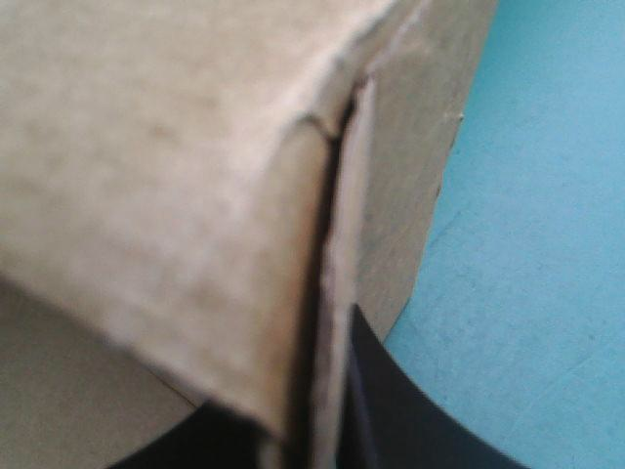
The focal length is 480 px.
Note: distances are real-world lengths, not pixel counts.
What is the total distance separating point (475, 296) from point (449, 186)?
0.061m

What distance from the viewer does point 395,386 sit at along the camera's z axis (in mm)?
83

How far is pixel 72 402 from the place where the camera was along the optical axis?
22.4cm

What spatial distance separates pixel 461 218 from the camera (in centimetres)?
25.1

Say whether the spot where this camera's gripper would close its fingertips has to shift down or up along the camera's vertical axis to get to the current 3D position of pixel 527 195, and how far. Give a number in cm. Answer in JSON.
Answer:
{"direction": "up", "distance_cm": 4.0}

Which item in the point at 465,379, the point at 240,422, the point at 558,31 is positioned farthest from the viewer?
the point at 558,31

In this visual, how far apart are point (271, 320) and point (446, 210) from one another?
0.641 ft

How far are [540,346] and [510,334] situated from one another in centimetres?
1.3

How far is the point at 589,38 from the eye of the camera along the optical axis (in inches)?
11.72

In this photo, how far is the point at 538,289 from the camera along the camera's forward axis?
0.230m

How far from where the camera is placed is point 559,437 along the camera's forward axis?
202 millimetres

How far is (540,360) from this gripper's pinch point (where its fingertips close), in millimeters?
141

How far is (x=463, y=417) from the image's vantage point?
0.684 ft

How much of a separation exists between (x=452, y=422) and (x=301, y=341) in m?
0.026

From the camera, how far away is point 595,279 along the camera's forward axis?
0.230 meters

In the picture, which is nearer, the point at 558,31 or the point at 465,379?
the point at 465,379

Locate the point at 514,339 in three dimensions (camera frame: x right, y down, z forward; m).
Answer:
(0.092, 0.058, 0.221)

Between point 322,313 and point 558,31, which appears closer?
point 322,313

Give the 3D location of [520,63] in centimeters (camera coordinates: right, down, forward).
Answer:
(12.6, -9.0, 29.4)

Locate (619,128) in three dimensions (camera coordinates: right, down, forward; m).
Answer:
(0.168, -0.046, 0.266)

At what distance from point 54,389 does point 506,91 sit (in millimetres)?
285

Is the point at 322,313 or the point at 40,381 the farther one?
the point at 40,381

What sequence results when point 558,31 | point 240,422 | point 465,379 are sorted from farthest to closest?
point 558,31, point 465,379, point 240,422

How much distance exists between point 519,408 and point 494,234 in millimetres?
81

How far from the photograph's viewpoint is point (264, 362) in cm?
7.3

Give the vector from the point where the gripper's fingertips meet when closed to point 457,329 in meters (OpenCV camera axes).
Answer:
(0.066, 0.023, 0.103)

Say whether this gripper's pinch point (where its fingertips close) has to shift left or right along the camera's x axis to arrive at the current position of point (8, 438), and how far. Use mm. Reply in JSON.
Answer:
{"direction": "left", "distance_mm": 140}
